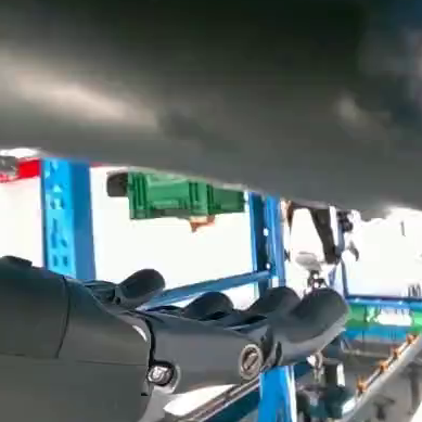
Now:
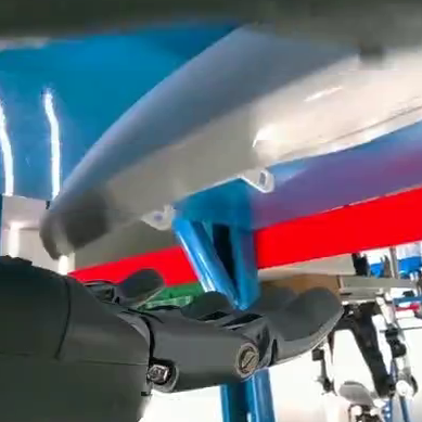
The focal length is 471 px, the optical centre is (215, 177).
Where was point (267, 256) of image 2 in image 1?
hidden
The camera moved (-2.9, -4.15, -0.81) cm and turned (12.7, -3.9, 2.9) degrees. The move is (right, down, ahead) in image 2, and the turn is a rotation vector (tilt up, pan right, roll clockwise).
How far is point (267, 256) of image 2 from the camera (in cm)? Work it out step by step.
Same point in image 1: hidden, so can't triangulate
Estimated depth ≈ 50.0 cm
